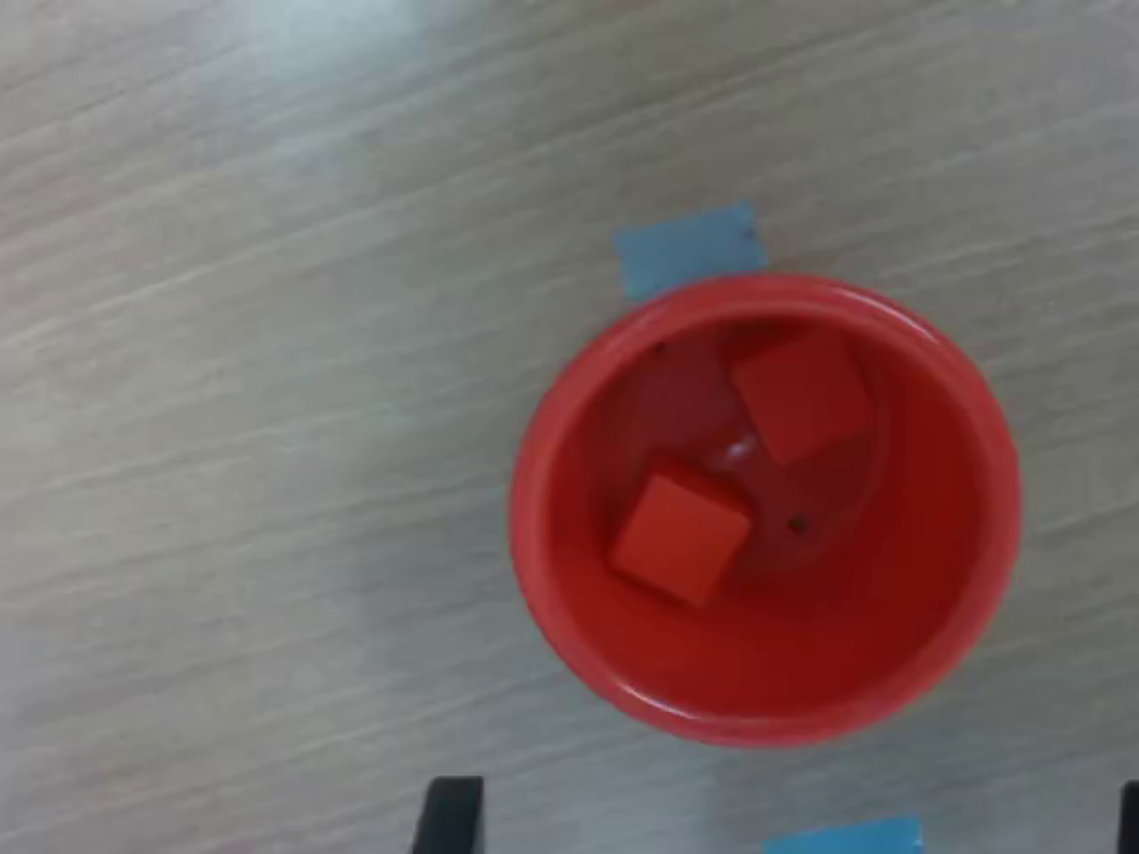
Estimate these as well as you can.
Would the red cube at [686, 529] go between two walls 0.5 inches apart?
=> no
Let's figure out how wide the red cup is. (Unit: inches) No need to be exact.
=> I'd say 4 inches.
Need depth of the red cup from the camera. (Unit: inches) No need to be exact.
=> I'd say 10 inches.
